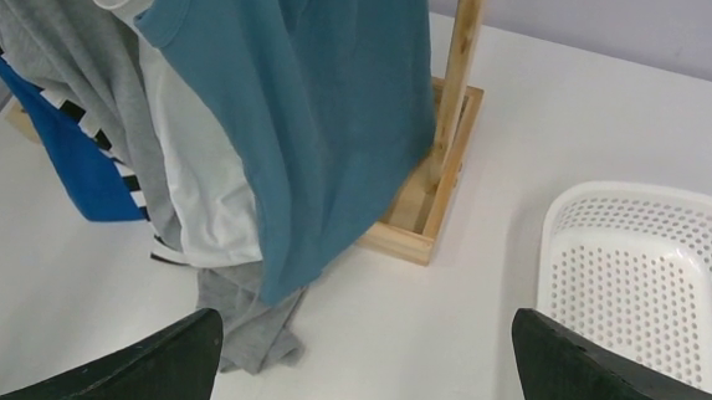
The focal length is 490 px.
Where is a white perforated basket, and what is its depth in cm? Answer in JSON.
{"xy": [655, 271], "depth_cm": 58.0}
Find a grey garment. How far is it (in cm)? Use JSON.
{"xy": [257, 338], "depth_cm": 53.7}
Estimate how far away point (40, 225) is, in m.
0.615
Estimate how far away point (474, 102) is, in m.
0.617
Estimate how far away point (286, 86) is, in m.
0.384
